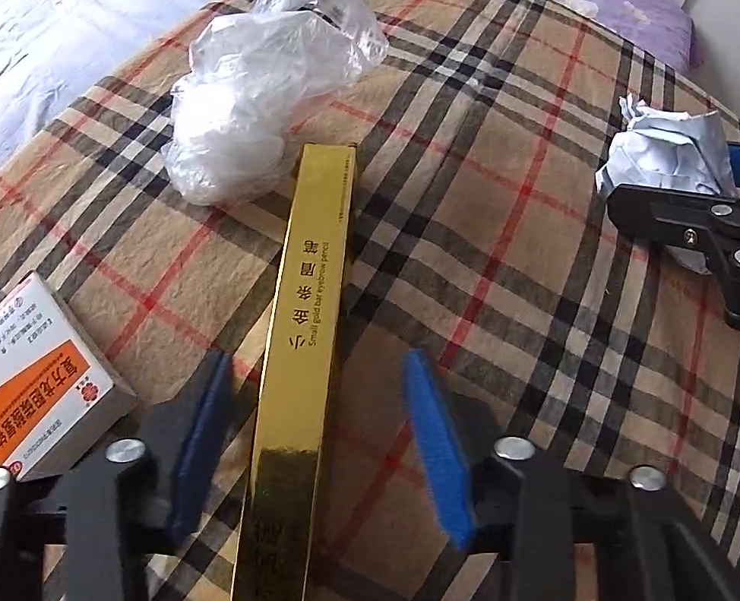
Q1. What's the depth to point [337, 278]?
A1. About 5.0 in

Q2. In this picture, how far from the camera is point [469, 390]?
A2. About 5.1 in

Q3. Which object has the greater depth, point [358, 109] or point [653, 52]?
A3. Point [653, 52]

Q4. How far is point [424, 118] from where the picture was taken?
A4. About 6.7 in

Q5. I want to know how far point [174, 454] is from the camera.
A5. About 3.0 in

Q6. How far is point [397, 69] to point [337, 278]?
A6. About 4.2 in

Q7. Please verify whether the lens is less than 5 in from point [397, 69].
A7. Nope

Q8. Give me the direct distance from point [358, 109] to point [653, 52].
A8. About 29.8 in

